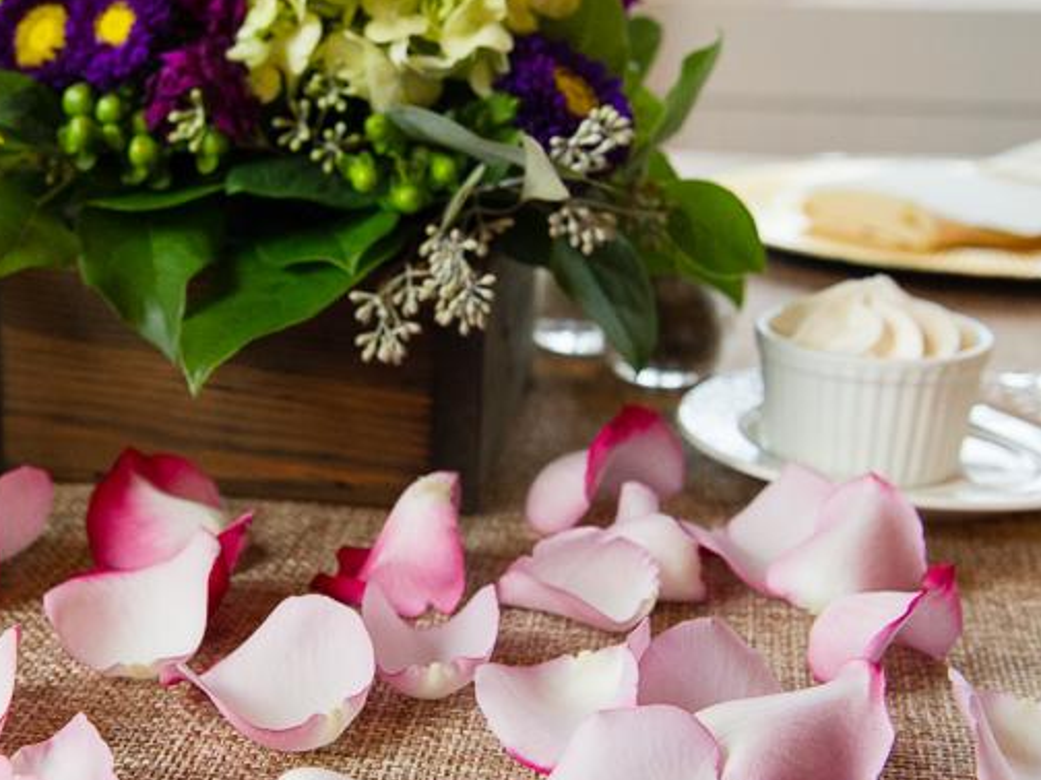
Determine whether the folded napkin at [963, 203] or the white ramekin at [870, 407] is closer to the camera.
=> the white ramekin
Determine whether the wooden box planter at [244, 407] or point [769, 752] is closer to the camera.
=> point [769, 752]
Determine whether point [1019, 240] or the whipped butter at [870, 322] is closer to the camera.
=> the whipped butter at [870, 322]
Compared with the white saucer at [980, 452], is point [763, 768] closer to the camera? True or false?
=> true
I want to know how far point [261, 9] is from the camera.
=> around 55.8 centimeters
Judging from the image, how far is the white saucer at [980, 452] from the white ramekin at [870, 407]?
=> around 6.1 centimeters
